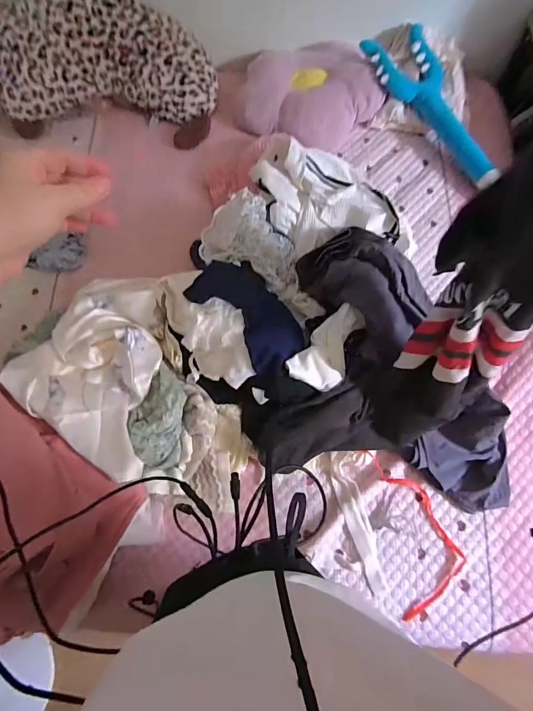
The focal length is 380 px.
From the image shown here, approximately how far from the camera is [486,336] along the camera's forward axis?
0.596 m

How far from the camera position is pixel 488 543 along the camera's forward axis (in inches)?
28.55

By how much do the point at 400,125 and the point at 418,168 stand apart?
0.480ft

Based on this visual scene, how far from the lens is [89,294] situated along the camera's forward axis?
864mm

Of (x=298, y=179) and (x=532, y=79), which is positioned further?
(x=532, y=79)

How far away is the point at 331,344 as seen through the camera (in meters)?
0.789

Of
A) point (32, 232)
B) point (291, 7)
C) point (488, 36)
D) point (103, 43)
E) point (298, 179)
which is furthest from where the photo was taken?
point (291, 7)

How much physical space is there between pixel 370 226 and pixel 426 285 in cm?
20.1

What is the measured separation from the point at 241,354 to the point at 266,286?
24.3cm

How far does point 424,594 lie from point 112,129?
4.802 feet

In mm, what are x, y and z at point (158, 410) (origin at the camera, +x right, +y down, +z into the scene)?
(-199, 101, 694)

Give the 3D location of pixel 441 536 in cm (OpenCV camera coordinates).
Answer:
(33.9, 34.8, 72.4)

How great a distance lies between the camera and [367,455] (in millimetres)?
759

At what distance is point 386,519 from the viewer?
73.6 cm

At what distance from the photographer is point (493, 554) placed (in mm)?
718

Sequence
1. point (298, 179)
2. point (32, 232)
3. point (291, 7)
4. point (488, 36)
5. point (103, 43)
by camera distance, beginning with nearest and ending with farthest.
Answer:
point (32, 232) < point (298, 179) < point (103, 43) < point (488, 36) < point (291, 7)

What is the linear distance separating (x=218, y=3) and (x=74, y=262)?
3.669 ft

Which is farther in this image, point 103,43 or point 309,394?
point 103,43

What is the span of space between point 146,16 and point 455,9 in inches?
36.22

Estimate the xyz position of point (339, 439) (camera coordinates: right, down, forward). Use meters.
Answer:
(0.144, 0.166, 0.742)

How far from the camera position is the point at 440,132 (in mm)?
1042

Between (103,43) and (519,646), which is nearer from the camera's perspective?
(519,646)

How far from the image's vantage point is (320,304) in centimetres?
87.6
